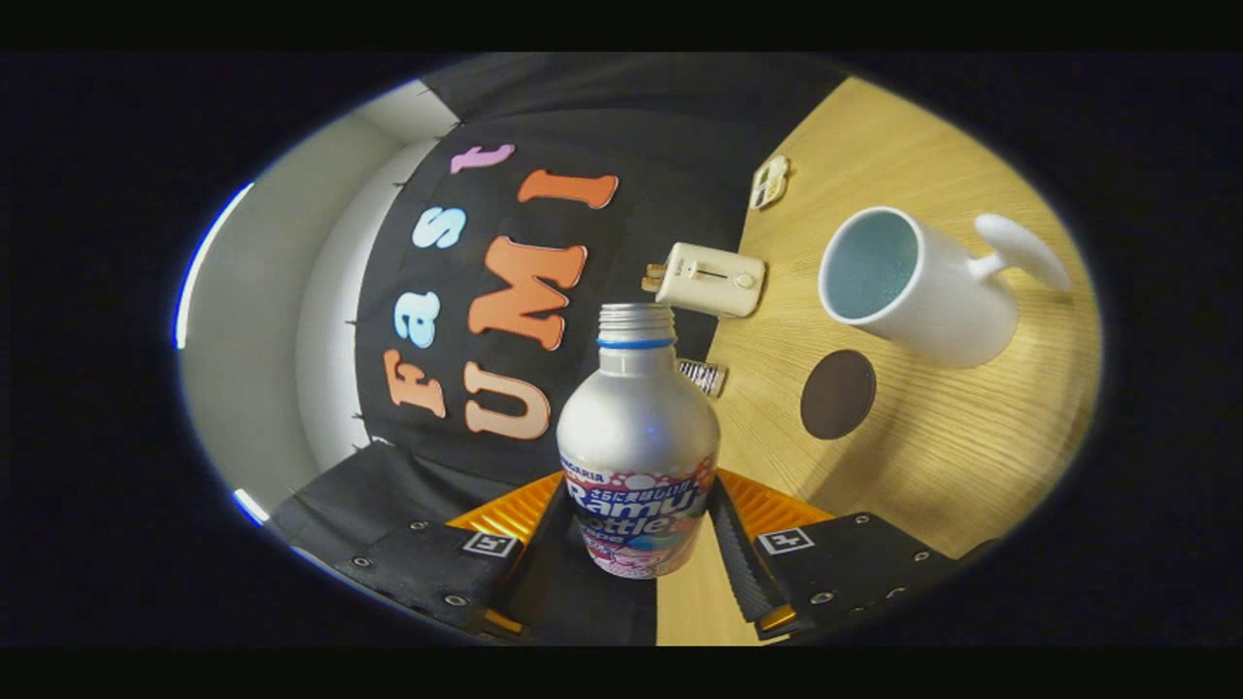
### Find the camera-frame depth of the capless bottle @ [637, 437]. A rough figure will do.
4 inches

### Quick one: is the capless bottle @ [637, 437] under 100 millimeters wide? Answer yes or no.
Yes

